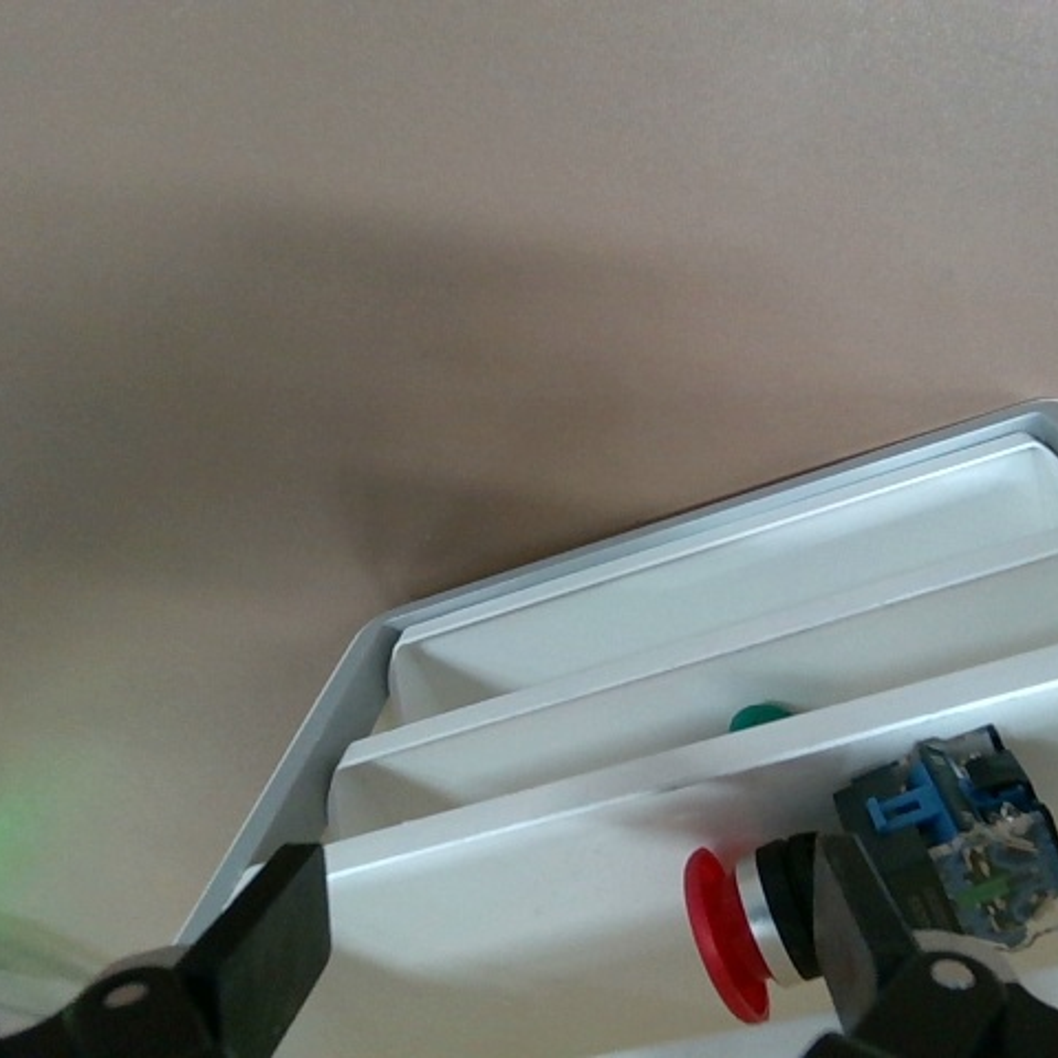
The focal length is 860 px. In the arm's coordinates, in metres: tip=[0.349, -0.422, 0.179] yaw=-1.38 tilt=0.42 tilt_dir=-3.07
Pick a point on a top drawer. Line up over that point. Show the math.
Top drawer: pixel (580, 847)
Spot straight below the gripper: (623, 470)
Offset right in the picture ≈ -0.003 m
Offset up in the picture ≈ -0.024 m
Picture right, in the arm's axes = (cos(yaw), sin(yaw)) = (cos(-1.38), sin(-1.38)) = (0.190, -0.982)
Picture up, in the arm's axes = (-sin(yaw), cos(yaw)) = (0.982, 0.190)
Move = offset right × picture right + offset up × picture up = -0.003 × (0.190, -0.982) + (-0.024) × (0.982, 0.190) = (-0.024, -0.002) m
New position = tip + move = (0.349, -0.422) + (-0.024, -0.002) = (0.325, -0.424) m
Length of the move = √((-0.024)² + (-0.002)²) = 0.024 m
Lined up before the move (within 0.02 m)? 0.024 ≥ 0.02, so no
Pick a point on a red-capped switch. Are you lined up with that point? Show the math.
Red-capped switch: pixel (737, 937)
Spot straight below the gripper: (623, 470)
Offset right in the picture ≈ 0.032 m
Offset up in the picture ≈ -0.019 m
Picture right, in the arm's axes = (cos(yaw), sin(yaw)) = (cos(-1.38), sin(-1.38)) = (0.190, -0.982)
Picture up, in the arm's axes = (-sin(yaw), cos(yaw)) = (0.982, 0.190)
Move = offset right × picture right + offset up × picture up = 0.032 × (0.190, -0.982) + (-0.019) × (0.982, 0.190) = (-0.013, -0.035) m
New position = tip + move = (0.349, -0.422) + (-0.013, -0.035) = (0.336, -0.457) m
Length of the move = √((-0.013)² + (-0.035)²) = 0.037 m
Lined up (within 0.02 m)? 0.037 ≥ 0.02, so no
